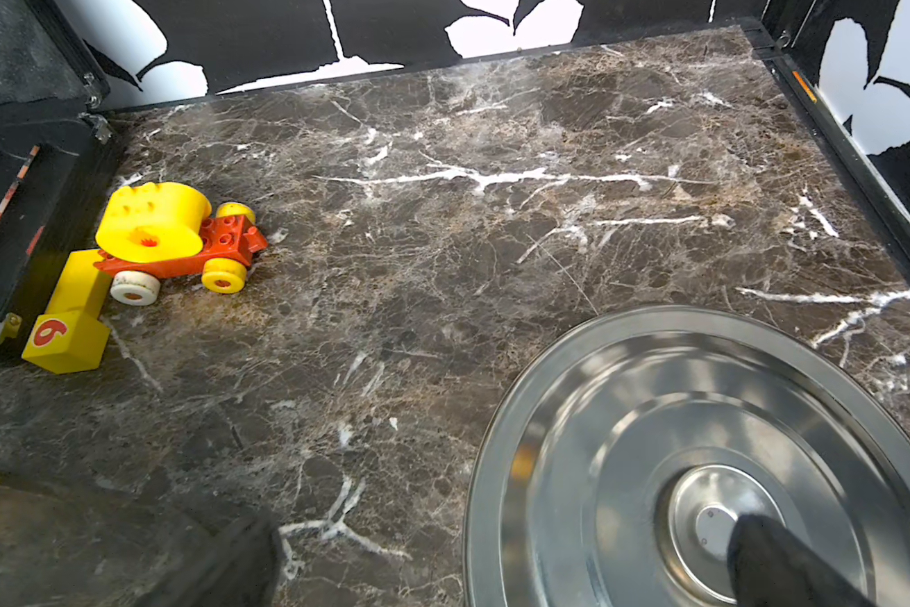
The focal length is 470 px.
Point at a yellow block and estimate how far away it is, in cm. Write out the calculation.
Location: (150, 222)
Endpoints: (104, 210), (199, 233)
Apparent size = sqrt((199 - 104)^2 + (233 - 210)^2) = 98 px
Real size: about 6.2 cm
Depth = focal length * real size / apparent size = 470 * 6.2 / 98 = 29.7 cm
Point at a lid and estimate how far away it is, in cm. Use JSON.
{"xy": [678, 419], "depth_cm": 26.9}
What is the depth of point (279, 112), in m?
0.442
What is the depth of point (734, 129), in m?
0.406
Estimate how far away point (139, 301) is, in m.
0.338
